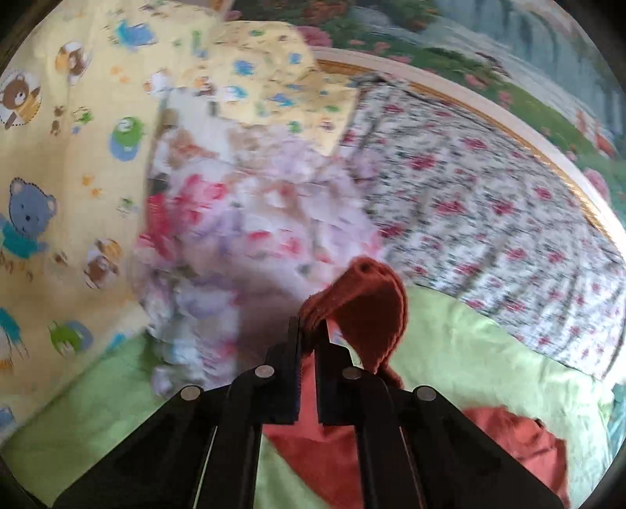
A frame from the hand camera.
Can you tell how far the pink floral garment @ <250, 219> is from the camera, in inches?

8.2 inches

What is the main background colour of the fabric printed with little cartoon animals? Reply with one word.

Yellow

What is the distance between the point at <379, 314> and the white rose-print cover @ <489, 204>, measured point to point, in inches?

16.8 inches

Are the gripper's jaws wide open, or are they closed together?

The gripper's jaws are closed, or very nearly so.

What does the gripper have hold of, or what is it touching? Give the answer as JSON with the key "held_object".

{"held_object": "reddish cloth"}

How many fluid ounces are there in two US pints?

There are 32 US fluid ounces in two US pints.

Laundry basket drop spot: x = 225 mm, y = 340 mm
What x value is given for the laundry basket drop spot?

The x value for the laundry basket drop spot is 225 mm.

